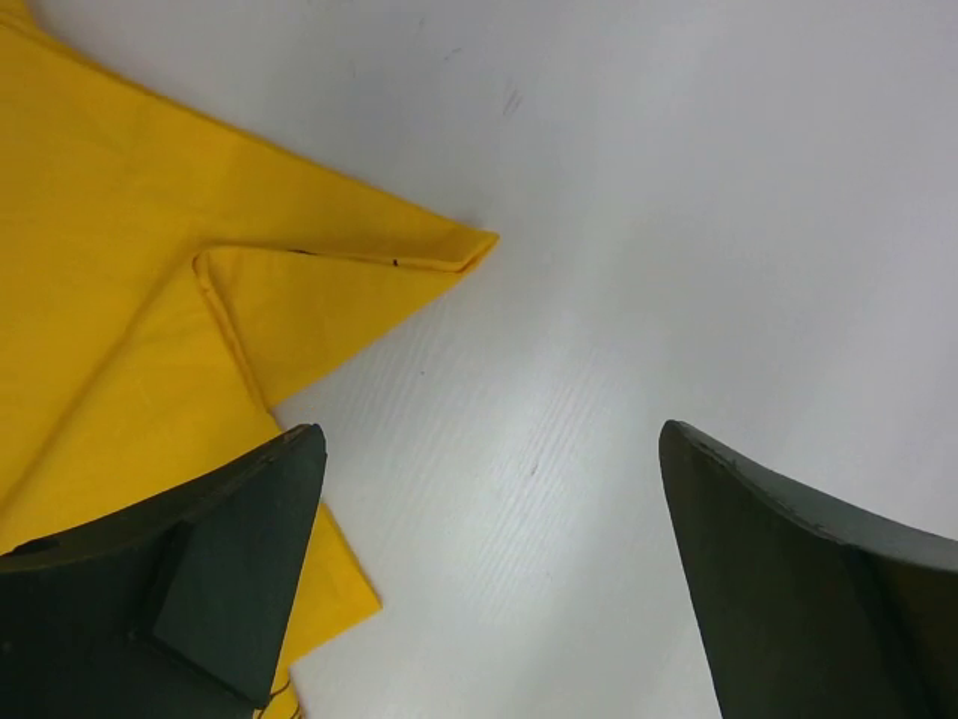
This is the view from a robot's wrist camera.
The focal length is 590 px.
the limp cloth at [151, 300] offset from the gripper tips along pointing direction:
11 cm
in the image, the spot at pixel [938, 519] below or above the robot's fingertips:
below
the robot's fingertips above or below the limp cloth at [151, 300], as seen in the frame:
below
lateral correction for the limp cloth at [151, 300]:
16 cm left
